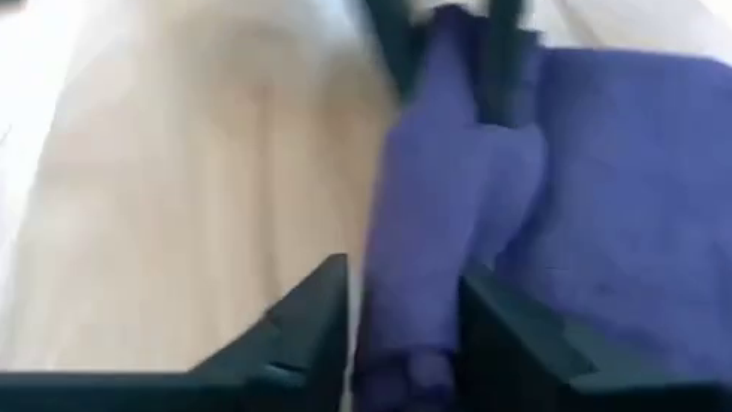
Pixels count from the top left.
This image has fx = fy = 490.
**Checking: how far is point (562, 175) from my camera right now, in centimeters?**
14.5 cm

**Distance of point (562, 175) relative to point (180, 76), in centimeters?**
12.4 cm

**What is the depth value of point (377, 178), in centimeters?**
12.8 cm

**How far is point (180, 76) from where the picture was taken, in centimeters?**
15.5 cm

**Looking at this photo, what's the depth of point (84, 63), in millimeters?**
162 mm

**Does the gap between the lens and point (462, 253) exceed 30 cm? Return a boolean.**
False

